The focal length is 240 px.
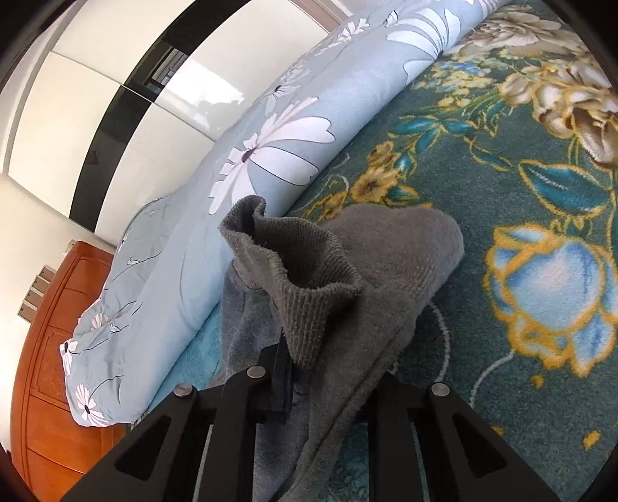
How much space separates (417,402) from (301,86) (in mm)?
425

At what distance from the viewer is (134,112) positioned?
6.889ft

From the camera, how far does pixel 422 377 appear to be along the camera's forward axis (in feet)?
0.32

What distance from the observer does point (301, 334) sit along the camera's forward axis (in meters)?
0.09

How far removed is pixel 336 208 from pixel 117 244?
1.88 metres

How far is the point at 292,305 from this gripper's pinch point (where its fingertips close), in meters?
0.05

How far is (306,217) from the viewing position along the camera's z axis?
0.23 m

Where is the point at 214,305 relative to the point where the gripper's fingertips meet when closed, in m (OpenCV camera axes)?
(-0.122, 0.014, 0.160)

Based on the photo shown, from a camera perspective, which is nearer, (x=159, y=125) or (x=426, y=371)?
(x=426, y=371)

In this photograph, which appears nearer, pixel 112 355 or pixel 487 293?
pixel 487 293

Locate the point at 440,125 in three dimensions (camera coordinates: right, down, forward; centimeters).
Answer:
(10.7, -11.3, 14.4)

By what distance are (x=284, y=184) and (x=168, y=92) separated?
55.83 inches

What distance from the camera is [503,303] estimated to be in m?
0.08

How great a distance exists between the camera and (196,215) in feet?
1.26

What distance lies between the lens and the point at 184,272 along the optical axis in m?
0.28

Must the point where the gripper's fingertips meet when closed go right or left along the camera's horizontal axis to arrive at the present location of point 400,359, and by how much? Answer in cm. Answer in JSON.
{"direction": "right", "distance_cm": 4.7}

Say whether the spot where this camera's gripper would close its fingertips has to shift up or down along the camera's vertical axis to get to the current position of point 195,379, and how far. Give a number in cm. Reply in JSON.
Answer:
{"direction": "down", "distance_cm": 11.9}

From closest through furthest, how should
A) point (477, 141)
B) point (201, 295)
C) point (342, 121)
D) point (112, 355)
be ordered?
point (477, 141) < point (342, 121) < point (201, 295) < point (112, 355)

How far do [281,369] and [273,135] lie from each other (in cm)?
23.5

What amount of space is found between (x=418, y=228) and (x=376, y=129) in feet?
0.50

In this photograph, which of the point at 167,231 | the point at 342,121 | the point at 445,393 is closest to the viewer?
the point at 445,393

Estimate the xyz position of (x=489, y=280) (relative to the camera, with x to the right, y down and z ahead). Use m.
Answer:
(0.088, 0.007, 0.090)

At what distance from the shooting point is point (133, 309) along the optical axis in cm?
61.2

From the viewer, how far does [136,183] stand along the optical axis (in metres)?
1.19

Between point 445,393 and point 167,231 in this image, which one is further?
point 167,231

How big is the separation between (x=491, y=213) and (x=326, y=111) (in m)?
0.18

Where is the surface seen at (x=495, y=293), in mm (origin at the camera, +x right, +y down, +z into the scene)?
(88, 13, 85)
